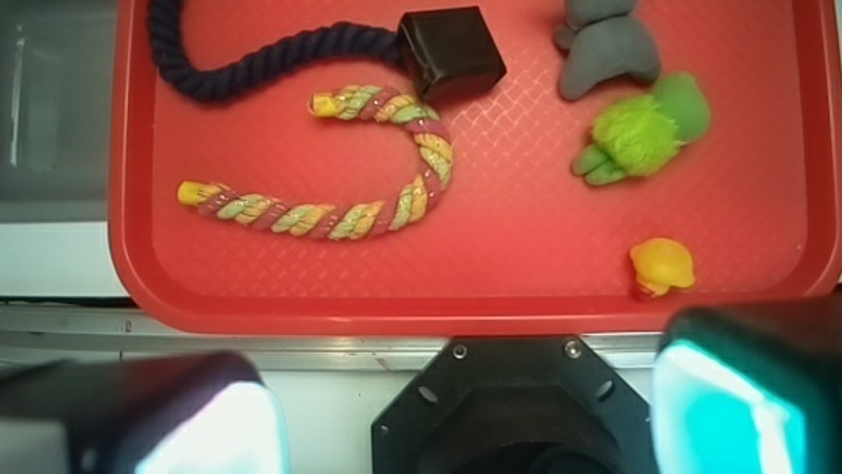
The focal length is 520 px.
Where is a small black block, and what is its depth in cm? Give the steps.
Pixel: (451, 52)
Opposite edges: (406, 63), (493, 41)
Size in the image = sqrt((493 - 406)^2 + (63 - 41)^2) = 90 px
Actual size ≈ 4.6 cm
Depth = focal length * actual size / size in the image = 520 * 4.6 / 90 = 26.6 cm
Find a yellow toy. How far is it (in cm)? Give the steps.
Pixel: (661, 265)
Opposite edges: (634, 272), (692, 259)
Size in the image = sqrt((692 - 634)^2 + (272 - 259)^2) = 59 px
Actual size ≈ 3.1 cm
Depth = focal length * actual size / size in the image = 520 * 3.1 / 59 = 27.3 cm
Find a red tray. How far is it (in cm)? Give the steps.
Pixel: (468, 282)
Opposite edges: (116, 77), (839, 77)
Size in the image = 839 - 116 = 723 px
Actual size ≈ 40.9 cm
Depth = focal length * actual size / size in the image = 520 * 40.9 / 723 = 29.4 cm
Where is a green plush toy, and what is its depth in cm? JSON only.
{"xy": [643, 130], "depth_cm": 26.6}
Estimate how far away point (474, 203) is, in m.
0.287
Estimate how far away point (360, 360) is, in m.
0.277
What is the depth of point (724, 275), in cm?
29.3
